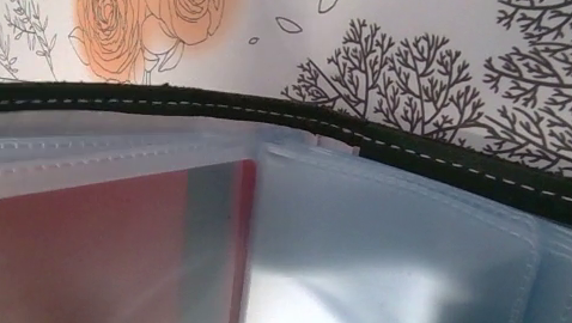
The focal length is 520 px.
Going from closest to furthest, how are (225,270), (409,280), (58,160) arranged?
(58,160), (409,280), (225,270)

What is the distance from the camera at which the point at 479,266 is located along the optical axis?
0.086 m

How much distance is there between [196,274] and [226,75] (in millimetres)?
50

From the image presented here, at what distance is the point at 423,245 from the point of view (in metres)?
0.091

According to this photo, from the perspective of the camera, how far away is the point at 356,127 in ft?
0.346

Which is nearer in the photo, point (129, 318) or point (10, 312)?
point (10, 312)

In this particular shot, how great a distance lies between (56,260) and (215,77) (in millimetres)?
66

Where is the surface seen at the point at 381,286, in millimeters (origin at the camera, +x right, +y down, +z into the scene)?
(18, 24, 98)

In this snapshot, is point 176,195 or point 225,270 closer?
point 176,195

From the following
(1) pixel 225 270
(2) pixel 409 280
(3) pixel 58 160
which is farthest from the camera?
(1) pixel 225 270

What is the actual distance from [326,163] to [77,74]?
11.6 cm

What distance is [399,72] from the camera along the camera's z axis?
0.321 feet

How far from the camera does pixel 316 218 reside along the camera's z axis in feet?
0.342

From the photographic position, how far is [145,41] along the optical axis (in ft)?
0.491

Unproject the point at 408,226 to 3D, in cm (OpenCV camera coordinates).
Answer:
(2.2, 1.2, 9.2)

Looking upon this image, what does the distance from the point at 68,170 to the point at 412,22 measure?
6.4cm

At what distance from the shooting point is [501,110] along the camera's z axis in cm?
8.6

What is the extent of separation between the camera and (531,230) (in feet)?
0.264

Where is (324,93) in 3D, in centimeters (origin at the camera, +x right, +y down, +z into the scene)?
(0.8, -1.4, 11.0)

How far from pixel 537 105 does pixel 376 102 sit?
30 mm

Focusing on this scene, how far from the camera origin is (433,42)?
3.63 inches

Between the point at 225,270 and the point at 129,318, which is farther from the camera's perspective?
the point at 225,270

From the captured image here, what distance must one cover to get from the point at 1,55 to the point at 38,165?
17.9 centimetres
